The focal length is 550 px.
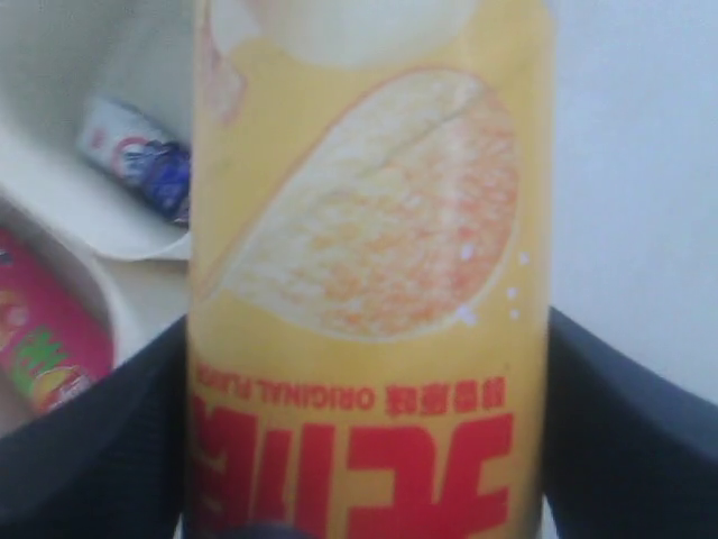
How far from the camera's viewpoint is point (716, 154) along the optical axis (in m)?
0.332

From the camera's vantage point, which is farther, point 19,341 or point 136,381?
point 19,341

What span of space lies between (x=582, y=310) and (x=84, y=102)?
0.377 m

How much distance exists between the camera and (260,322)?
8.3 centimetres

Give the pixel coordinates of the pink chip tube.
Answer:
(39, 338)

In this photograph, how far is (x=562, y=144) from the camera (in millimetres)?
356

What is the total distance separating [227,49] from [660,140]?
12.96 inches

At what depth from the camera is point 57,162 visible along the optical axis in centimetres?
35.1

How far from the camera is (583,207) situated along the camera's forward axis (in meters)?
0.348

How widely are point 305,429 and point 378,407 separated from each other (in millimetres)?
11

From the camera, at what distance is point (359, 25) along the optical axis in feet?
0.266

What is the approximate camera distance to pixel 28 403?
38.8 cm

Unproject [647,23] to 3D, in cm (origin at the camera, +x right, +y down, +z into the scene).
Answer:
(18.2, -13.9, 35.0)

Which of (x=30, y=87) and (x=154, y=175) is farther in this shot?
(x=30, y=87)

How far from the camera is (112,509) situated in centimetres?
7.5

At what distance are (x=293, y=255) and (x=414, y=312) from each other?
0.020 meters

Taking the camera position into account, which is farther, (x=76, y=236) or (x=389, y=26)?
(x=76, y=236)

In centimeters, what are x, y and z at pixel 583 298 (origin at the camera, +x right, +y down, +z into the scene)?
(13.8, 3.3, 33.9)
